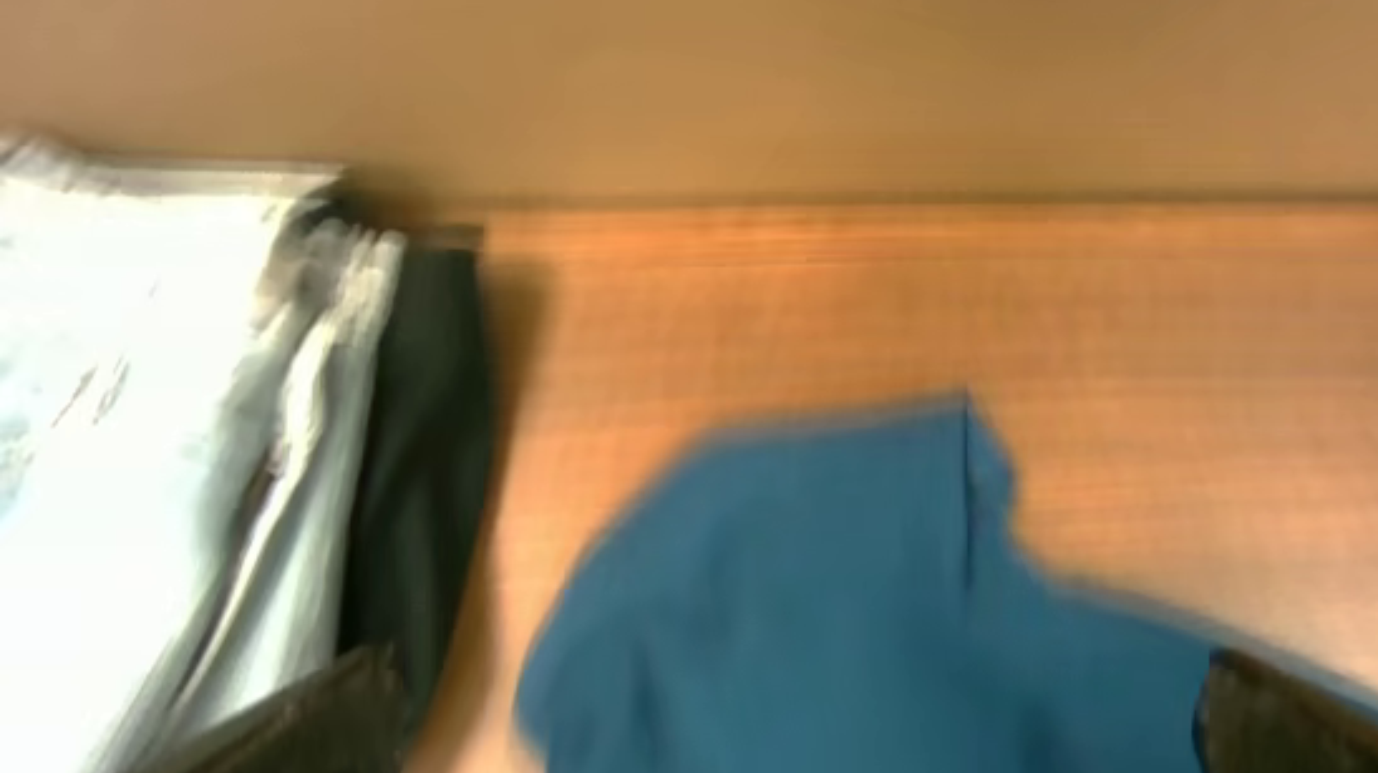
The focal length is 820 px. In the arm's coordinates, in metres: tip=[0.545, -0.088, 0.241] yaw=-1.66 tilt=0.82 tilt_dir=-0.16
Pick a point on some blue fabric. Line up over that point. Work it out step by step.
Blue fabric: at (819, 683)
Where the gripper would land: (754, 704)
Error right in the picture ≈ 0.026 m
Error up in the picture ≈ 0.008 m
Picture right, in the arm's axes = (cos(yaw), sin(yaw)) = (cos(-1.66), sin(-1.66)) = (-0.089, -0.996)
Picture up, in the arm's axes = (-sin(yaw), cos(yaw)) = (0.996, -0.089)
Move = error right · picture right + error up · picture up = 0.026 · (-0.089, -0.996) + 0.008 · (0.996, -0.089) = (0.006, -0.027) m
Target = tip + move = (0.545, -0.088) + (0.006, -0.027) = (0.551, -0.115) m
Distance to move = √(0.006² + (-0.027)²) = 0.028 m
Lined up to begin with (within 0.02 m)? 0.028 ≥ 0.02, so no
